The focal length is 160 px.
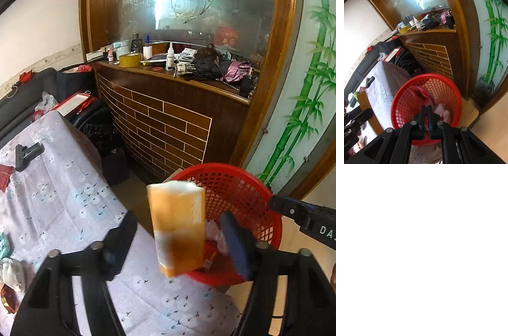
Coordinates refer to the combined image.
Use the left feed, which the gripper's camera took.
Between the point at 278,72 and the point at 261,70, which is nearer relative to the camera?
the point at 278,72

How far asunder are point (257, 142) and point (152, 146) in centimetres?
51.1

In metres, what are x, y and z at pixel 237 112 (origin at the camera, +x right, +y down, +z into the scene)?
(0.200, -0.164, 0.411)

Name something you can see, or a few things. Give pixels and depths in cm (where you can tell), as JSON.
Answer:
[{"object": "red basket", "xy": [245, 185], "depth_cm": 27.3}, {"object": "bench", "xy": [64, 195], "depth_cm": 27.8}, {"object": "orange carton", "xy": [176, 230]}]

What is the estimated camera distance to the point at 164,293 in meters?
0.173

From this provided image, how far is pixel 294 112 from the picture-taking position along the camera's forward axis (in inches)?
14.61

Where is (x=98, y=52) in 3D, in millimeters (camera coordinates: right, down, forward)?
(-467, -746, 753)

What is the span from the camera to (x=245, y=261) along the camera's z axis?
0.064 meters

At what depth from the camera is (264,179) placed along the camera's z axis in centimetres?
61.4

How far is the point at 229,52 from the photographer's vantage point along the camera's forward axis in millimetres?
418

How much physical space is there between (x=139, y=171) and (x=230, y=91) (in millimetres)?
884

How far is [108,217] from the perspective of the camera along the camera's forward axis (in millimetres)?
251

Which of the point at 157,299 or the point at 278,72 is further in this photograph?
the point at 278,72

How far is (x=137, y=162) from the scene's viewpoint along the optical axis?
1.084 m

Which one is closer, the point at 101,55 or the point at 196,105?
the point at 196,105

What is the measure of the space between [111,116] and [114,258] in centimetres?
111.5

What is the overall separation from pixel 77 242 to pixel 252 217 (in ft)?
1.081

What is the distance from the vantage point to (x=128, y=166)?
1205 millimetres
